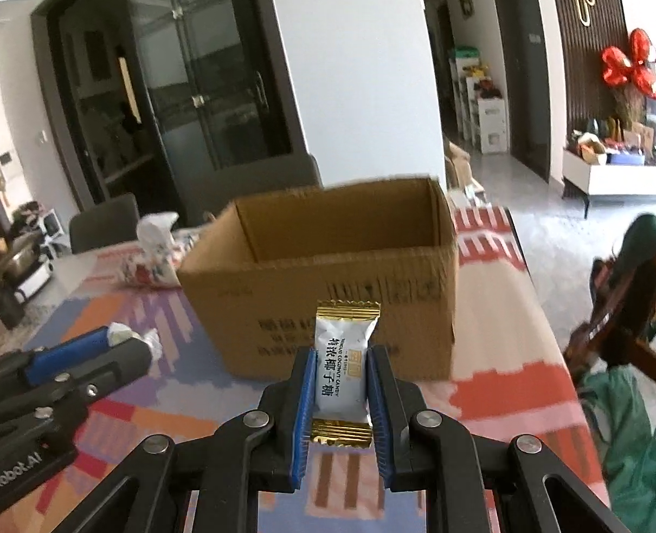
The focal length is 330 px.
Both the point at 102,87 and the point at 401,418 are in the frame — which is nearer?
the point at 401,418

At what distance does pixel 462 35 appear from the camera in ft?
10.833

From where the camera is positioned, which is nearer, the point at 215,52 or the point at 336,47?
the point at 336,47

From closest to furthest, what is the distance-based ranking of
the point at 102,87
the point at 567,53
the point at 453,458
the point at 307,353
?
the point at 453,458, the point at 307,353, the point at 567,53, the point at 102,87

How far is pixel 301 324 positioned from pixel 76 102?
228.7 cm

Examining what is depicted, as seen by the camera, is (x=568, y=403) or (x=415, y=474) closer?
(x=415, y=474)

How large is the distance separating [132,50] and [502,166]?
304.7 centimetres

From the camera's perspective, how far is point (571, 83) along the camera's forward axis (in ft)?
5.116

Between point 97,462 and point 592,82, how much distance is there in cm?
284.0

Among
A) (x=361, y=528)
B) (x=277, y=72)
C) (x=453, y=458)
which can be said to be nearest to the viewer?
(x=453, y=458)

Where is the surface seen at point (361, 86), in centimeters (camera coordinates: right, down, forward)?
(13.2, -73.1, 121.7)

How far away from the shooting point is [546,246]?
1.581 m

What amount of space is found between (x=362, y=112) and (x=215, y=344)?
48.32 inches

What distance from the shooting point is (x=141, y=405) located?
1.081 feet

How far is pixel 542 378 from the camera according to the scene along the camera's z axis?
25.3 centimetres

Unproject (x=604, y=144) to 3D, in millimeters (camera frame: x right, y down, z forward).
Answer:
(1762, -787, 1483)

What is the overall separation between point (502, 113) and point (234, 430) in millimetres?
3662

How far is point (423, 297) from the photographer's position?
0.230 metres

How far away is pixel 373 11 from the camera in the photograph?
3.377 feet

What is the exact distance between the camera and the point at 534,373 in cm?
26.1

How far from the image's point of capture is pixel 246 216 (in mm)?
384

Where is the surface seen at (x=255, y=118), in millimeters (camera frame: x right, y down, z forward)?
(-346, -693, 1434)

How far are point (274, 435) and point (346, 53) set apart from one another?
139.5 cm
